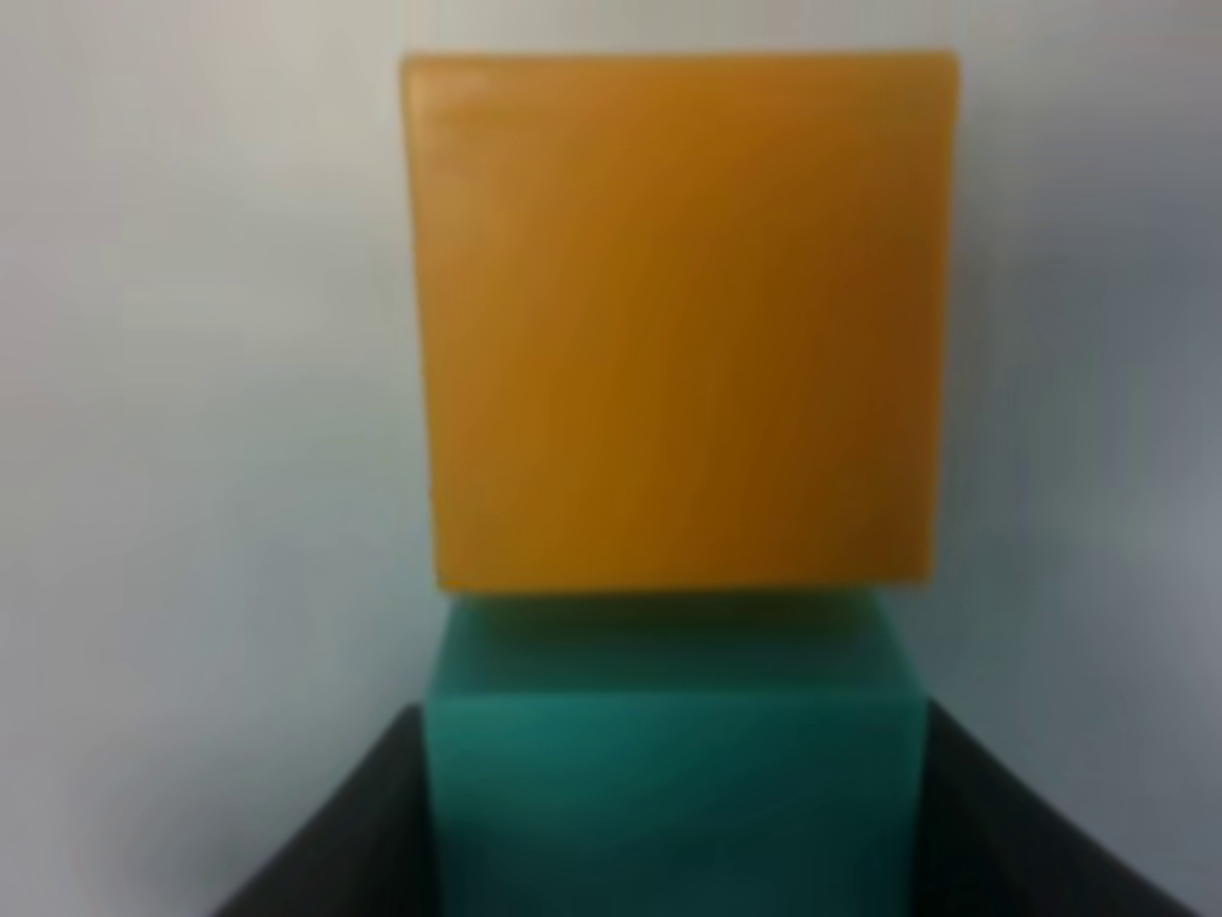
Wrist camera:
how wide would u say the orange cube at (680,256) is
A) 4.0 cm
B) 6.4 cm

A

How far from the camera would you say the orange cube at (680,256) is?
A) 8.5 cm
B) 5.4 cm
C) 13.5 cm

A

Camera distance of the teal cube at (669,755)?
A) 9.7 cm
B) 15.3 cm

A

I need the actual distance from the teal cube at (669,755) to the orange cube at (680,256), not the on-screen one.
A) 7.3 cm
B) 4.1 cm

B

